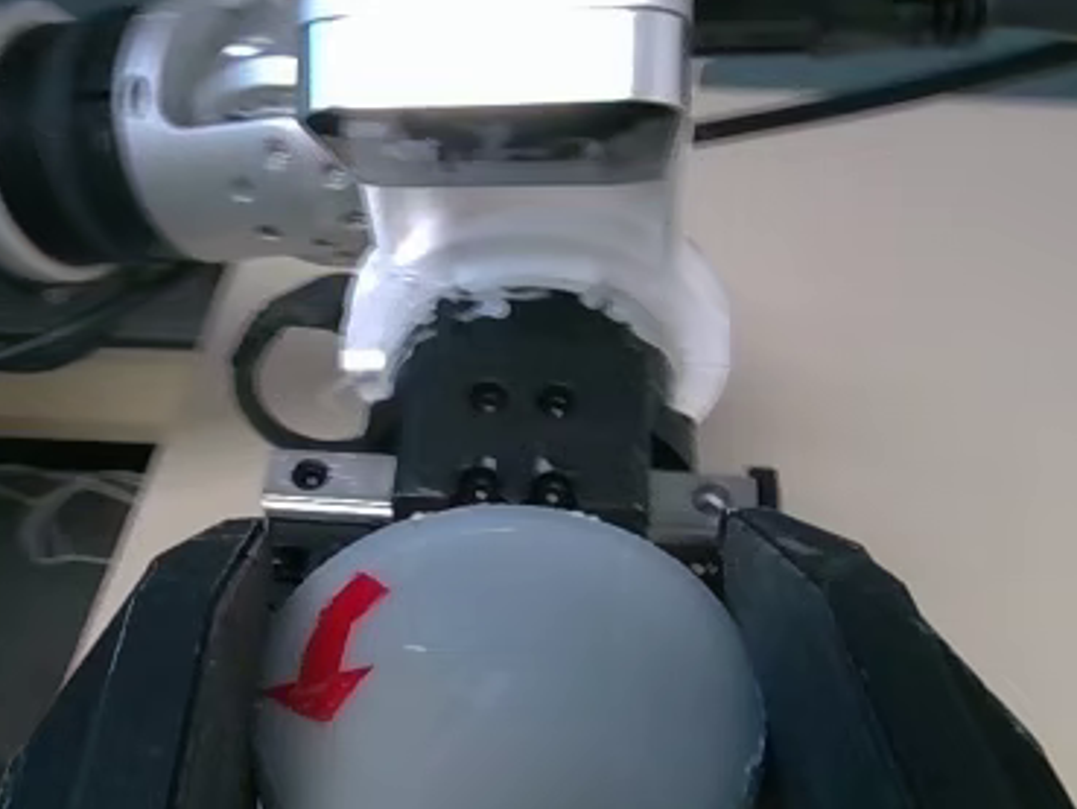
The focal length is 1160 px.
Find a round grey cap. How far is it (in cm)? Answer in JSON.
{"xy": [500, 725], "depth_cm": 10.3}
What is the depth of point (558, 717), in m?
0.104
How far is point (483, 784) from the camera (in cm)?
10.0
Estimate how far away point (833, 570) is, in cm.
10.7
